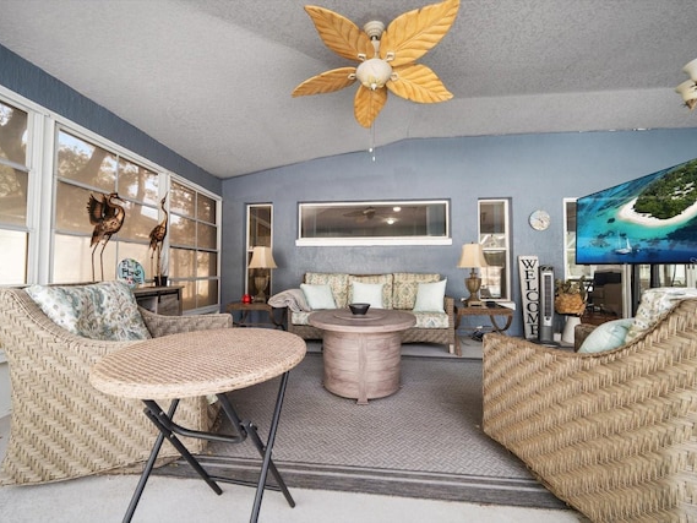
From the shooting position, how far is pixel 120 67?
2.38 meters

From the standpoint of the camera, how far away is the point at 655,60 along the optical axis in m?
3.02

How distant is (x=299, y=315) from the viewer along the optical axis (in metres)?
3.72

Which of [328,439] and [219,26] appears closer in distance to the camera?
[328,439]

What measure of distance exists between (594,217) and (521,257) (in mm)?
1347

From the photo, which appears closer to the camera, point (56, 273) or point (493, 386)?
point (493, 386)

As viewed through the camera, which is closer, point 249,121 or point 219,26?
point 219,26

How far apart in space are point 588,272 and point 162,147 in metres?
5.85

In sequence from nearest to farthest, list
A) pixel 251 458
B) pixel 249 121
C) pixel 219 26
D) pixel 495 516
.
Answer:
pixel 495 516
pixel 251 458
pixel 219 26
pixel 249 121

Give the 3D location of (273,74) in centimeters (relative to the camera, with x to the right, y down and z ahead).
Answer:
(-67, -167, 277)

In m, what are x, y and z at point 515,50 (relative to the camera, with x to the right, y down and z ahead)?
(1.47, -1.86, 2.78)

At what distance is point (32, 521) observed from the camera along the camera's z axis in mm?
1160

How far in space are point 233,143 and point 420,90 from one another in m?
2.55

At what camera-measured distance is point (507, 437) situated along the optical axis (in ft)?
5.00

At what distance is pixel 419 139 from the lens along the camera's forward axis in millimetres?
4730

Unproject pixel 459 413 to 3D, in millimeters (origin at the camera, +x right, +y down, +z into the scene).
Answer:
(728, 994, 2058)

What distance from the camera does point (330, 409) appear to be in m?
2.11

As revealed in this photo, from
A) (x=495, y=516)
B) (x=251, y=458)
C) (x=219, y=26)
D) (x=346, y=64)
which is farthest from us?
(x=346, y=64)

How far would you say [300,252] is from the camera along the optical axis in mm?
4923

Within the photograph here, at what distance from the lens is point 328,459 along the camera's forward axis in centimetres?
155

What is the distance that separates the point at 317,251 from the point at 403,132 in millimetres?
2147

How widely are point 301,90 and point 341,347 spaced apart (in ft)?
6.42

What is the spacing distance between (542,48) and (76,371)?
3.97 m
